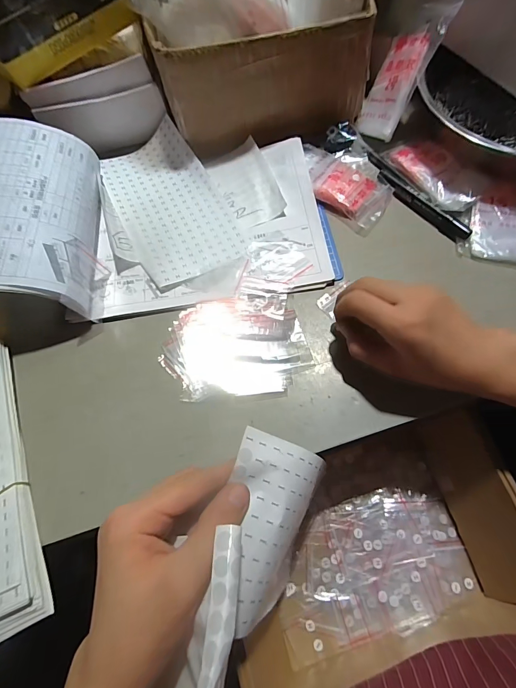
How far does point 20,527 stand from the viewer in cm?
29.3

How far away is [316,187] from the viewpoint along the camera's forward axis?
40.3 centimetres

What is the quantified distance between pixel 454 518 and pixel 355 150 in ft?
1.571

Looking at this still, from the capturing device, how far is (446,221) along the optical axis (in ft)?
1.218

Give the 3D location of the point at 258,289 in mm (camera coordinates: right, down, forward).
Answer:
(3, -59, 365)

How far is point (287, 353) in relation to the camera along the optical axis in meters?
0.339

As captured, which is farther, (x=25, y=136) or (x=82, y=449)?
(x=25, y=136)

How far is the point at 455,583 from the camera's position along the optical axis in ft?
1.203

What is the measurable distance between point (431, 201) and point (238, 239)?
0.234 metres

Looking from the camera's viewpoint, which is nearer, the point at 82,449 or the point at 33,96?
the point at 82,449

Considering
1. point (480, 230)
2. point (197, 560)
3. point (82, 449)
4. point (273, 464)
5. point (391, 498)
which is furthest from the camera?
point (391, 498)

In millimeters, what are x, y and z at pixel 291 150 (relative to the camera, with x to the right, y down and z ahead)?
(44, -246, 429)

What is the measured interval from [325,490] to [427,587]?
0.145 m

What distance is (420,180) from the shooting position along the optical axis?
39.6 cm

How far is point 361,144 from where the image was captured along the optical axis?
1.444 feet

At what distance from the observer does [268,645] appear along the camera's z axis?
36.6 cm

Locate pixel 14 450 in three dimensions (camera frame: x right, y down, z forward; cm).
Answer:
(-21.4, 9.4, 32.0)

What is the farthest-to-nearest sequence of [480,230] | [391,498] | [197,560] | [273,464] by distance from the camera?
1. [391,498]
2. [480,230]
3. [273,464]
4. [197,560]

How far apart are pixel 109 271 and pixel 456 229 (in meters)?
0.395

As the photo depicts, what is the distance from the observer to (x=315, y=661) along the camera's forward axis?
1.174 feet

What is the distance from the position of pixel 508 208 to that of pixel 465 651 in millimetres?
423

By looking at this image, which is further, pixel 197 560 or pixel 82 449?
pixel 82 449

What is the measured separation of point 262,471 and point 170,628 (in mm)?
97
